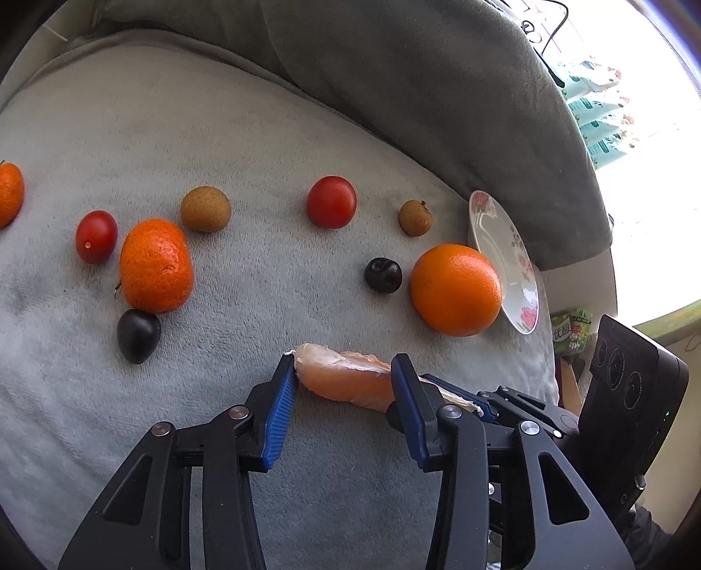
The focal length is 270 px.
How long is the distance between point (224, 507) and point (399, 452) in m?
0.139

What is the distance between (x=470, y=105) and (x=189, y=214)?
9.80 inches

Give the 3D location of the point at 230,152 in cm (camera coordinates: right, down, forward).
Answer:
(-7.6, -9.2, 14.9)

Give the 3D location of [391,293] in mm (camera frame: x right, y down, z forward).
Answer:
(31, 1, 181)

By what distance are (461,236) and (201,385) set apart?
0.280 metres

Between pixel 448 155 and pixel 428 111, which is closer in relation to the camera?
pixel 428 111

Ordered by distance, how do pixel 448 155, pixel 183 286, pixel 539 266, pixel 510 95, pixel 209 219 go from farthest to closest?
pixel 539 266, pixel 448 155, pixel 510 95, pixel 209 219, pixel 183 286

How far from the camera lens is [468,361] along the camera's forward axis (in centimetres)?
22.0

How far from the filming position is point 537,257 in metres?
0.420

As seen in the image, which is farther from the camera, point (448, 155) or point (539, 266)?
point (539, 266)

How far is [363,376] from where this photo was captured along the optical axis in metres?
0.119

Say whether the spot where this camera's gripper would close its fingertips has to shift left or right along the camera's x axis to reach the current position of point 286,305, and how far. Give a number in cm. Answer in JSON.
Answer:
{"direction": "left", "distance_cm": 3.2}

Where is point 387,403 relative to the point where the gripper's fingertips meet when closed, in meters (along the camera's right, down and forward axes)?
(0.023, 0.025, 0.004)

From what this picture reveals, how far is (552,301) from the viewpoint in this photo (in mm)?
626

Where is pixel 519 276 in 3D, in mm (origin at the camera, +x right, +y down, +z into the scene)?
(244, -21, 320)

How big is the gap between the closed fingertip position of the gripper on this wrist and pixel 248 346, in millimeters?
49

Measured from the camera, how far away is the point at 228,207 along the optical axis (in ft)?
0.406

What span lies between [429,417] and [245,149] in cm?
18.4

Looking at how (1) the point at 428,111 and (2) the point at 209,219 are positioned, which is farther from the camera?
(1) the point at 428,111

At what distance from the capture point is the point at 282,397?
91 millimetres

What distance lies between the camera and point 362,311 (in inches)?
6.73

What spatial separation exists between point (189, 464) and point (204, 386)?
1.95 inches

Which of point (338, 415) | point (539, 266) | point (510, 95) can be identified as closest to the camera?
point (338, 415)

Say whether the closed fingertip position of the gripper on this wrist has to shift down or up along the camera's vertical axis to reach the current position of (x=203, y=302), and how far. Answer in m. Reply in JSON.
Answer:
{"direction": "up", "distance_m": 0.029}

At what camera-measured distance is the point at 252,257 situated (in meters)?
0.141

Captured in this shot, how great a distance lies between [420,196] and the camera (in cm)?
25.1

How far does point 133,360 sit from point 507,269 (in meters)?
0.396
